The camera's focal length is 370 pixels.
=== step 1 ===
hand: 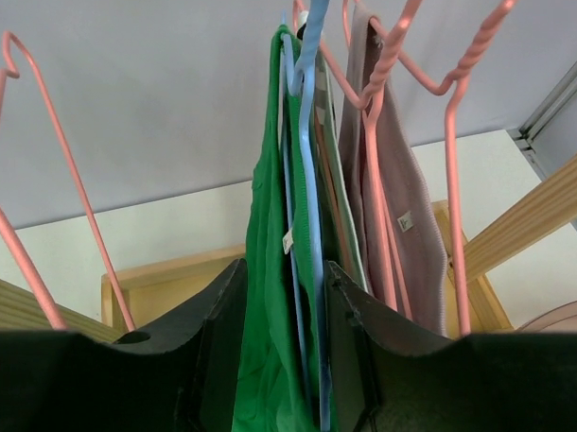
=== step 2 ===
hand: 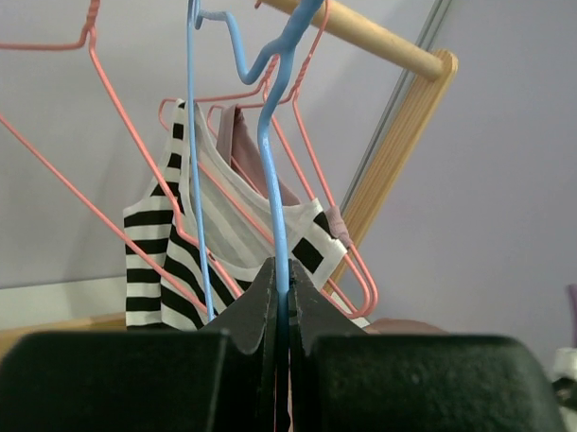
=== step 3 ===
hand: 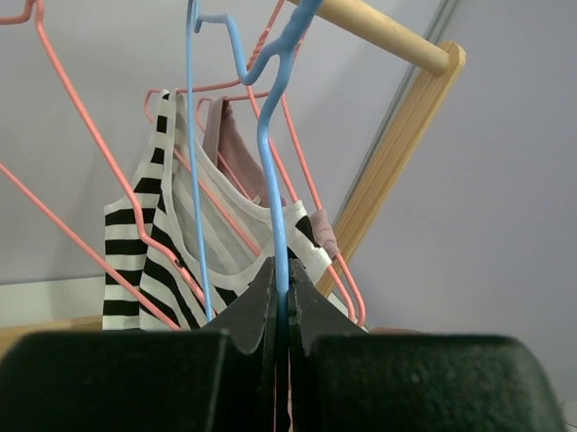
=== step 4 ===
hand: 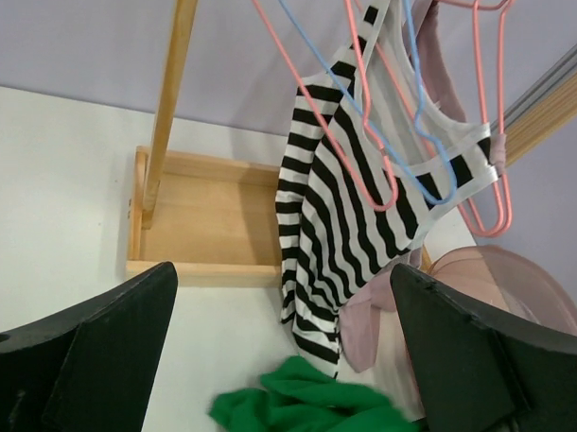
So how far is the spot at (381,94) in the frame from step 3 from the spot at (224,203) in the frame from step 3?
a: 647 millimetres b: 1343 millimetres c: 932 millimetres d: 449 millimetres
a: 647 millimetres
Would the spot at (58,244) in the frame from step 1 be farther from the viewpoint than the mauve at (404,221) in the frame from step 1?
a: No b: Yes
b: Yes
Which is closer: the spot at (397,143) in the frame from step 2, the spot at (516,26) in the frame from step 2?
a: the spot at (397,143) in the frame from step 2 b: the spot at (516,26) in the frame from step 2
a: the spot at (397,143) in the frame from step 2
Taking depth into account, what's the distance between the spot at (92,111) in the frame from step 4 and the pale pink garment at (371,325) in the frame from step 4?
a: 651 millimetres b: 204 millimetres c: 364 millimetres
a: 651 millimetres
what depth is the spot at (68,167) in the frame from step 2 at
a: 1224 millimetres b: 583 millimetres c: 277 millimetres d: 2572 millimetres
b: 583 millimetres
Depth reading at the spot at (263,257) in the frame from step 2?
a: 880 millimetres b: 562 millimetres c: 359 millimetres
c: 359 millimetres
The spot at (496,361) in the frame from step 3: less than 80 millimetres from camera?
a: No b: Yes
b: Yes
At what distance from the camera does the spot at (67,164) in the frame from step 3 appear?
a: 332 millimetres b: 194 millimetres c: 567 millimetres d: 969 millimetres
c: 567 millimetres
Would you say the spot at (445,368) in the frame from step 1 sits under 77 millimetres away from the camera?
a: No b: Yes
b: Yes
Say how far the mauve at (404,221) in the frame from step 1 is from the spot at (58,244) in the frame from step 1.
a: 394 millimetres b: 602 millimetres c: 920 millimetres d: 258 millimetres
b: 602 millimetres
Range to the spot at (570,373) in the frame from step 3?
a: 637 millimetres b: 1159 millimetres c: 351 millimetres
a: 637 millimetres
